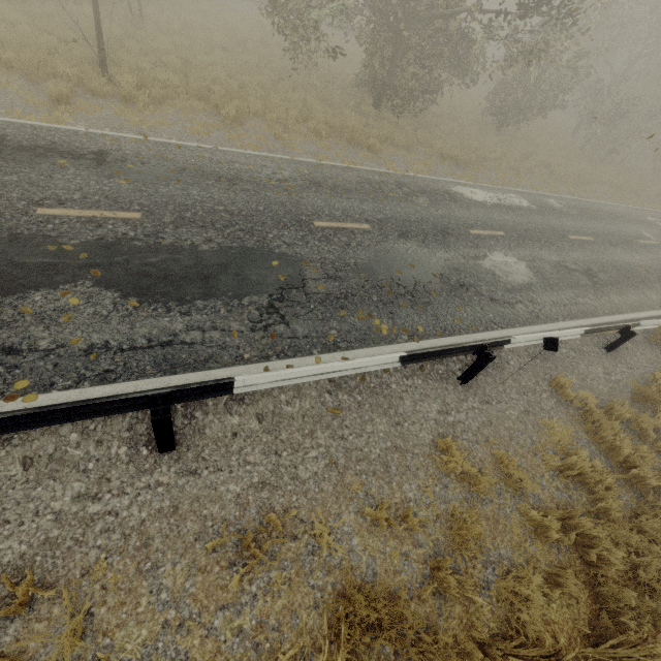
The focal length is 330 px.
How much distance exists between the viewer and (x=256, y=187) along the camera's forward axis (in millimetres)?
8125

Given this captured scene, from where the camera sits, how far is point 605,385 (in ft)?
24.3

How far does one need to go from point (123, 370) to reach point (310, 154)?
9.45 metres

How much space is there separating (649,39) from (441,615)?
3362 cm

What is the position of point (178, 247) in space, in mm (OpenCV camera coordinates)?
(-2757, -1504, 5980)

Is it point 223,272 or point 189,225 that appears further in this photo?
point 189,225

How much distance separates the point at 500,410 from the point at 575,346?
3.65 metres

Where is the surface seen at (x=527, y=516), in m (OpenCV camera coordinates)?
(2.76, 2.62, 4.64)

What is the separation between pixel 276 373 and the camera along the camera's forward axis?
13.2 feet

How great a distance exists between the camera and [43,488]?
137 inches

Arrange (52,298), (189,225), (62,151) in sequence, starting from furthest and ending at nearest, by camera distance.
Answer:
(62,151) > (189,225) > (52,298)

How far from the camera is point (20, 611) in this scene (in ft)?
9.34

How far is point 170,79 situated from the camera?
10703 mm

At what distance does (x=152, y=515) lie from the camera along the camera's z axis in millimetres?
3596

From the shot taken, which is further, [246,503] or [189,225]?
[189,225]

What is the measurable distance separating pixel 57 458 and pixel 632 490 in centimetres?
867

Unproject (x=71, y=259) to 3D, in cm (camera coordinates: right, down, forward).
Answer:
(-403, -110, 514)

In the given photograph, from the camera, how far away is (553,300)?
8.82 metres

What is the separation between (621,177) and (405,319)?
86.1 feet

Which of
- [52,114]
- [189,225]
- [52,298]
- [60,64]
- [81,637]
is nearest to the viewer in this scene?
[81,637]

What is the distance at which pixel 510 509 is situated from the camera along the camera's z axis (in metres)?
4.84

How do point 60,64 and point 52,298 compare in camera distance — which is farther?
point 60,64

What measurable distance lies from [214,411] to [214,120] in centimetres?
1018
